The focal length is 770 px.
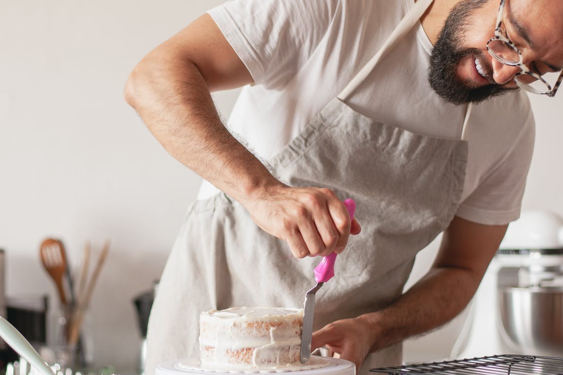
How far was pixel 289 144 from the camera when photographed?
1385 mm

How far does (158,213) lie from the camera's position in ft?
8.19

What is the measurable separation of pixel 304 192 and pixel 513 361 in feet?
1.32

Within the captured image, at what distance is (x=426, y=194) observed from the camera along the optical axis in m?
1.47

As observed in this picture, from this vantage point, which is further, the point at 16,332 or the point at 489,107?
the point at 489,107

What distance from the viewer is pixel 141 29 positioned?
2.52 m

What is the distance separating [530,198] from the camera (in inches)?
99.9

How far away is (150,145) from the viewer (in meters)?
2.50

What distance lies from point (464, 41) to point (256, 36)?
0.36m

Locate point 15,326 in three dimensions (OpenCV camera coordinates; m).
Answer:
(-0.81, 0.43, 2.35)

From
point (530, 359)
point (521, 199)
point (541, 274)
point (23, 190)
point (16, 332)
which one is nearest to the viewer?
point (16, 332)

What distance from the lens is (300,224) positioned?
3.35ft

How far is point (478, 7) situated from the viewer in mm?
1298

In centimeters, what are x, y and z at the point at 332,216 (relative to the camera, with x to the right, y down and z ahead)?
(7, 4, 102)

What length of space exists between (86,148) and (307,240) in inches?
64.5

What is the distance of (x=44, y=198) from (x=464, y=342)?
4.61 ft

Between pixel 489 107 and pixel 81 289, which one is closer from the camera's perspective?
pixel 489 107

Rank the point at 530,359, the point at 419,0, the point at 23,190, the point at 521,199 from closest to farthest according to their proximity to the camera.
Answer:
the point at 530,359
the point at 419,0
the point at 521,199
the point at 23,190

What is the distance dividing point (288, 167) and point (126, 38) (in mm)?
1327

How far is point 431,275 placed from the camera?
5.40 ft

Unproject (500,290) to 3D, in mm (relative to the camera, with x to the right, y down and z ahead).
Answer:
(597, 281, 2104)

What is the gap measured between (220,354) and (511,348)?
4.14ft

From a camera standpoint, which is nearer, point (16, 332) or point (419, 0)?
point (16, 332)
